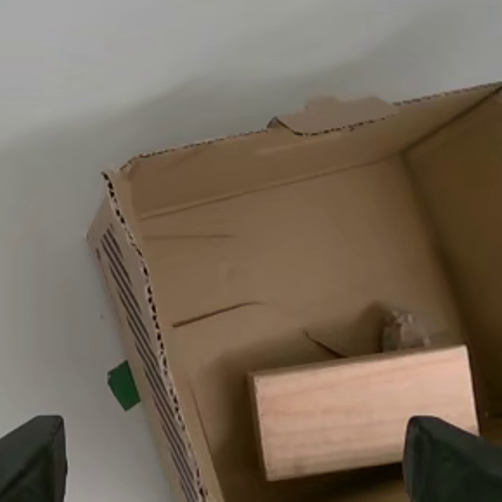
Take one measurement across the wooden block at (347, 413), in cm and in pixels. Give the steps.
True size ≈ 12.5 cm
Edges: (254, 428), (473, 395)
Size in pixels = √((473 - 254)² + (428 - 395)²) = 221 px
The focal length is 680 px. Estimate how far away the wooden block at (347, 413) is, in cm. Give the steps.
Depth = focal length · true size / size in pixels = 680 · 12.5 / 221 = 38.5 cm
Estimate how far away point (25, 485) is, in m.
0.08
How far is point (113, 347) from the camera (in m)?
0.41
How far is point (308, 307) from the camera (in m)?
0.43
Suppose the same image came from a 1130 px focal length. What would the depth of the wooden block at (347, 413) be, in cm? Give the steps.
Depth = focal length · true size / size in pixels = 1130 · 12.5 / 221 = 63.9 cm
